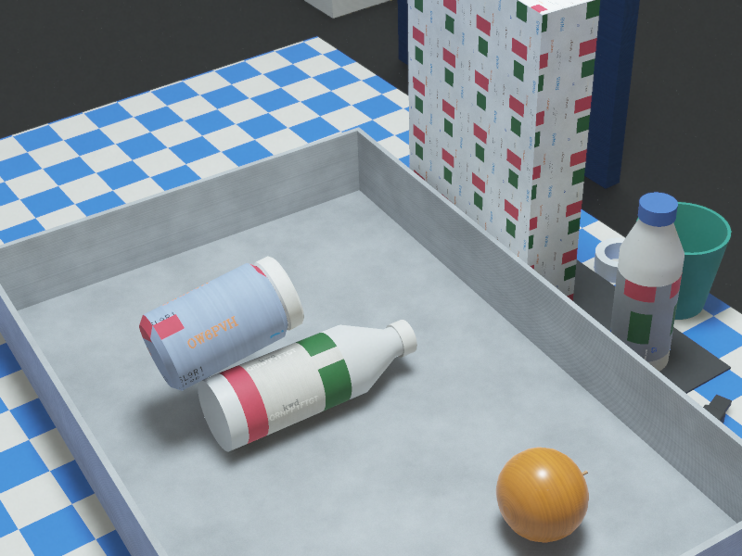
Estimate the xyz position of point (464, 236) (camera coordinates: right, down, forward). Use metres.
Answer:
(0.086, -0.038, 1.135)

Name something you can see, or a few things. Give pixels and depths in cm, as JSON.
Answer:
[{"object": "jar", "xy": [221, 322], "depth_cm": 95.5}]

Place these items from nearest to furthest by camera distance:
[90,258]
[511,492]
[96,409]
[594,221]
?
[511,492] < [96,409] < [90,258] < [594,221]

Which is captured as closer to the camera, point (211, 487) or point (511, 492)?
point (511, 492)

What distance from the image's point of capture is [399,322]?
1048 millimetres

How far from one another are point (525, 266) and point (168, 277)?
1.148 ft

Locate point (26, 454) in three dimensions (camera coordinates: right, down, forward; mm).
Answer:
(-280, 144, 1001)

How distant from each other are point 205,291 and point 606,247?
0.414 metres

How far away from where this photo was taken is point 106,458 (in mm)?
890

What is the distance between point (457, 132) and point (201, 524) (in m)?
0.413

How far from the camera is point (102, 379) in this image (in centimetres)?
106.8

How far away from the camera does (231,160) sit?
4.456 ft

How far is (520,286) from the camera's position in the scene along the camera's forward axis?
1.077 metres

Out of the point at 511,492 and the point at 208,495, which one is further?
the point at 208,495

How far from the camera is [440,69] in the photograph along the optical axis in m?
1.090

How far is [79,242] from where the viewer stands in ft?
3.760

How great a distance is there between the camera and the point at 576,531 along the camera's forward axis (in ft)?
3.009

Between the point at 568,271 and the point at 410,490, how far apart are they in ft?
0.874
